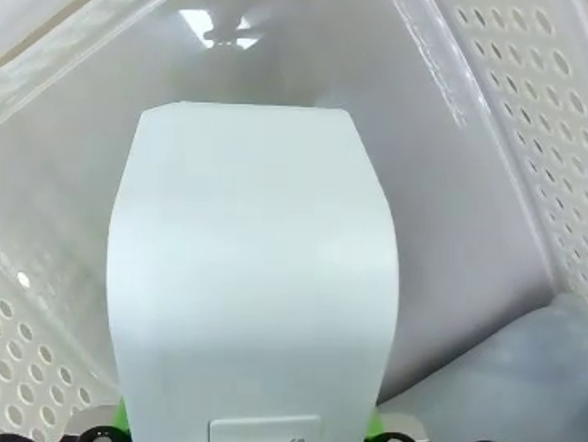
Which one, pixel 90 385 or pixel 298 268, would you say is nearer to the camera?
pixel 298 268

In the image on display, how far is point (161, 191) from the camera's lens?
9.8 cm

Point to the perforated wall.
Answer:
[499, 13]

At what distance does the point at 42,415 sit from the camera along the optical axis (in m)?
0.186

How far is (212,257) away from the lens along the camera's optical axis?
0.092 metres

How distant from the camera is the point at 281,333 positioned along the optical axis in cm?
9.6

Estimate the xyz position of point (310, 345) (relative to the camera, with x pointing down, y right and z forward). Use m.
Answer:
(0.021, 0.003, 0.098)

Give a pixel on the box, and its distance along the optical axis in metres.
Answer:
[253, 284], 0.093 metres

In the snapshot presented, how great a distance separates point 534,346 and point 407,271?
0.061 m

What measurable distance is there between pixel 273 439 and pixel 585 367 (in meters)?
0.151

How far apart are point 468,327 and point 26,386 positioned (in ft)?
0.550

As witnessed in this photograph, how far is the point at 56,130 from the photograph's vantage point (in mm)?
192

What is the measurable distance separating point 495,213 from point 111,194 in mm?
139

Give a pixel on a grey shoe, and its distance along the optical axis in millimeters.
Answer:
(564, 397), 202 millimeters

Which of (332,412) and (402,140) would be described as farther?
(402,140)

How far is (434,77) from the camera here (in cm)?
18.8

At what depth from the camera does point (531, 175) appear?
0.194 meters

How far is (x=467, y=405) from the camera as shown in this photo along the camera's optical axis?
0.707ft

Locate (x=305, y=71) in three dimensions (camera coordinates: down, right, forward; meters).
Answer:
(-0.049, 0.004, 0.188)
